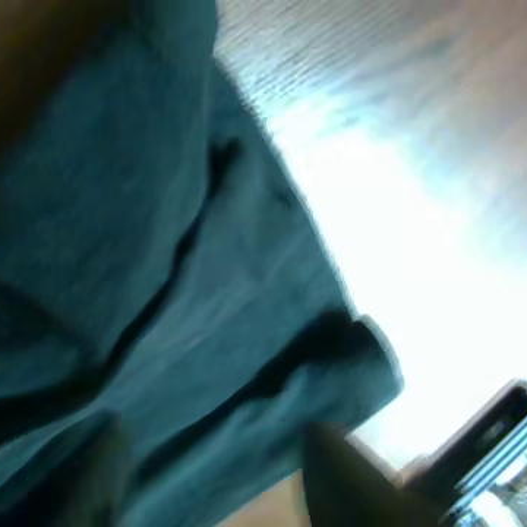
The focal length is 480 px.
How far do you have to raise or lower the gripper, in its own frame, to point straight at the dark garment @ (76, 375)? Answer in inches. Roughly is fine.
Down by 1 in.
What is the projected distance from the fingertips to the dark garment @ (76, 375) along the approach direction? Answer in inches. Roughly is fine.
Approximately 2 in.
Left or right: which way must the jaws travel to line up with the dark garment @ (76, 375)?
Left.
